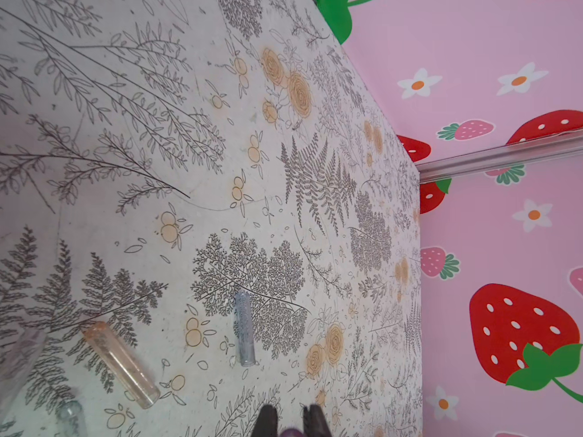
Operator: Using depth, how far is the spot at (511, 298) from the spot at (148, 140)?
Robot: about 25.9 inches
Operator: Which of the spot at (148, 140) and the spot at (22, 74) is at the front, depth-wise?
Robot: the spot at (22, 74)
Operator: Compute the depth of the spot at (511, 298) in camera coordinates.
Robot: about 21.8 inches
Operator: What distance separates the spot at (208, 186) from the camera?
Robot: about 7.5 inches
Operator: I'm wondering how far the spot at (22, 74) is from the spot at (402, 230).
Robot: about 20.0 inches
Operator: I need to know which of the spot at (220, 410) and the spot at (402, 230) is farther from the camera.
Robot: the spot at (402, 230)
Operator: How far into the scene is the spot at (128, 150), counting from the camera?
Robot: about 6.1 inches
